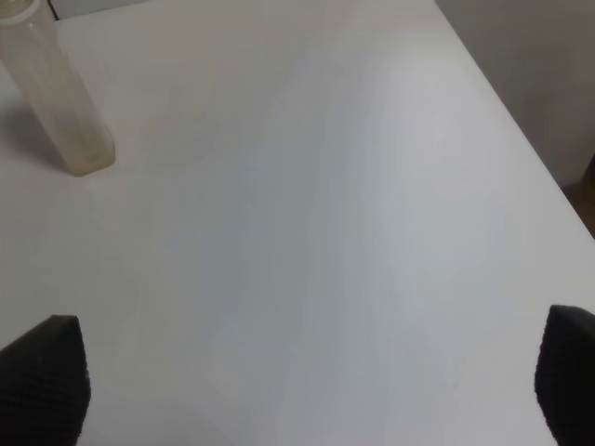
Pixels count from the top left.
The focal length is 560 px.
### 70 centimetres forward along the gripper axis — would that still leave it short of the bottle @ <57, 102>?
No.

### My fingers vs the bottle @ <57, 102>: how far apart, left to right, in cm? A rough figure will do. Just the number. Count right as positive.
-19

